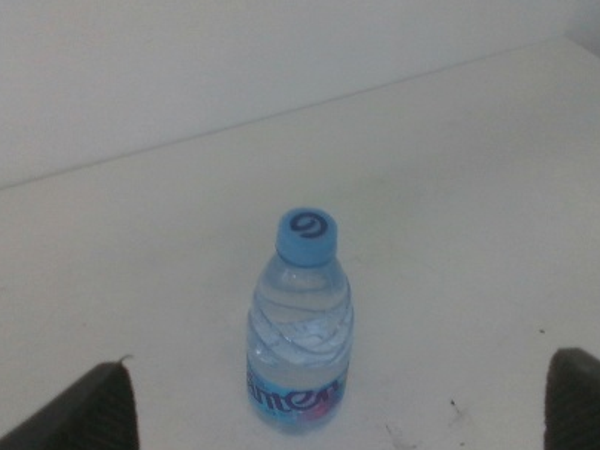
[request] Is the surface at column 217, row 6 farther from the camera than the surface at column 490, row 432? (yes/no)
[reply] yes
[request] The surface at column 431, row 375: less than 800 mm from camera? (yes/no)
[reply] yes
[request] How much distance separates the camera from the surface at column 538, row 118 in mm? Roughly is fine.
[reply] 719 mm
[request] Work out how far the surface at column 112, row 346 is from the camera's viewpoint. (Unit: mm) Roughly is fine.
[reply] 486 mm
